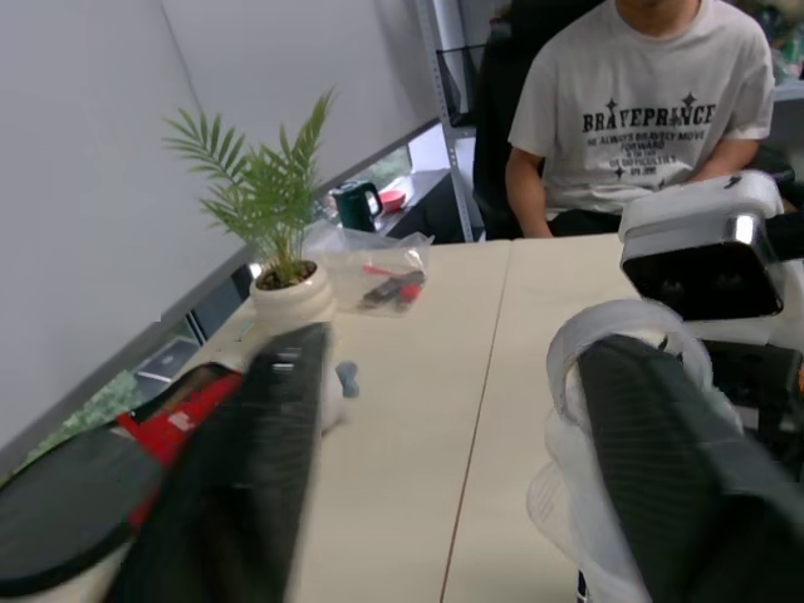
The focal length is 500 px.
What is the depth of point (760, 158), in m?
1.070
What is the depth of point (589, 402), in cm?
9.7
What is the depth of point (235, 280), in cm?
94.8
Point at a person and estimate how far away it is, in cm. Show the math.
Location: (640, 112)
Edge pixels: (515, 118), (770, 118)
Apparent size = 770 - 515 = 255 px
Real size ~ 51.7 cm
Depth = focal length * real size / apparent size = 500 * 51.7 / 255 = 101.4 cm
